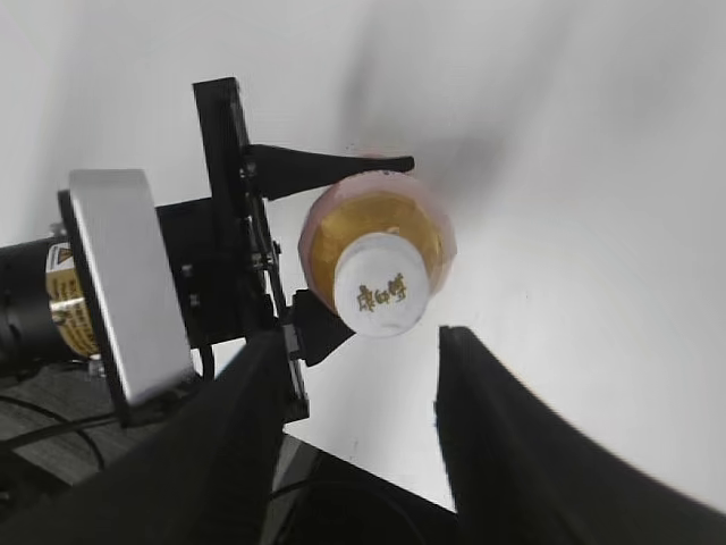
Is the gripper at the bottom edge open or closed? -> It's open.
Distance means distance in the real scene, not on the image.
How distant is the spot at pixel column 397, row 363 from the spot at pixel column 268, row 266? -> 0.190 metres
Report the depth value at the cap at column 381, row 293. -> 0.176 metres
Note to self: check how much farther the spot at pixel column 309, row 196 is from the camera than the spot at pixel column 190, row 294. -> 0.189 metres
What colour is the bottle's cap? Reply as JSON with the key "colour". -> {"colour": "white"}
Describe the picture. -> A view from above shows a bottle of amber-coloured liquid with a white cap on a pale surface, beside a black robot gripper, with dark blurred gripper fingers at the bottom edge.
